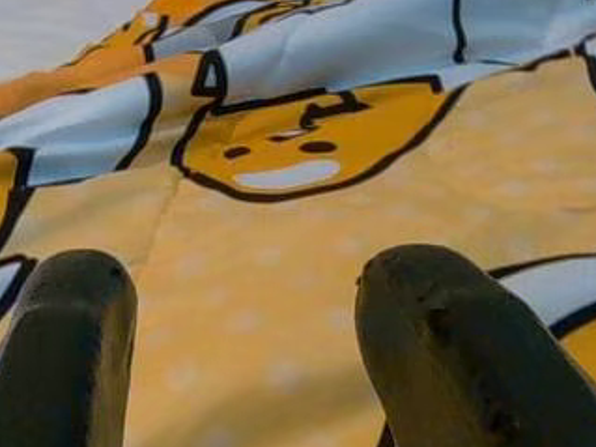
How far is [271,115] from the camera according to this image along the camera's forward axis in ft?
1.273

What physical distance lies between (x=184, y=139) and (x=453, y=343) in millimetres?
304

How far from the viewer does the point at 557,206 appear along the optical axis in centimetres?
29.3

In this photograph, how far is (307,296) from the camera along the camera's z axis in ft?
0.843

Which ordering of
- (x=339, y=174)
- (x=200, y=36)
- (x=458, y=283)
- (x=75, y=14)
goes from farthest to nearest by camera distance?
(x=75, y=14) > (x=200, y=36) > (x=339, y=174) > (x=458, y=283)

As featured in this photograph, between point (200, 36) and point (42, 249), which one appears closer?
point (42, 249)

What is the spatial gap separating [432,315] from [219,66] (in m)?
0.317

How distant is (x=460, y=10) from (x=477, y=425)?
386 millimetres

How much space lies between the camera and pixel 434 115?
380 millimetres

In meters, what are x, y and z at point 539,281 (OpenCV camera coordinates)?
(0.080, 0.020, 0.270)

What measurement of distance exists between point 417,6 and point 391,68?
1.41 inches

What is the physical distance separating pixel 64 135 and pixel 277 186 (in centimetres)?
10.7

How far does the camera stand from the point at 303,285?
0.858 feet

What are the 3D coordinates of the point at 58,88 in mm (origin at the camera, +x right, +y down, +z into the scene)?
(-131, -73, 399)

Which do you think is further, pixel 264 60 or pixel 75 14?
pixel 75 14

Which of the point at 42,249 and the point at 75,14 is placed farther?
the point at 75,14

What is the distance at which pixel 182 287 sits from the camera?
0.267m

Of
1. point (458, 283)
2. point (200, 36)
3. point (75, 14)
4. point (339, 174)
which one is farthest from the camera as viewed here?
point (75, 14)

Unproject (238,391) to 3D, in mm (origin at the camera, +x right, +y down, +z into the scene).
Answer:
(-19, 53, 233)

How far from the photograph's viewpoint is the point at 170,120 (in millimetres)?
371

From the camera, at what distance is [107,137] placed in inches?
14.07

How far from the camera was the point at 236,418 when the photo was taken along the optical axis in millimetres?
230

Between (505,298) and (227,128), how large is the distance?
1.002 ft
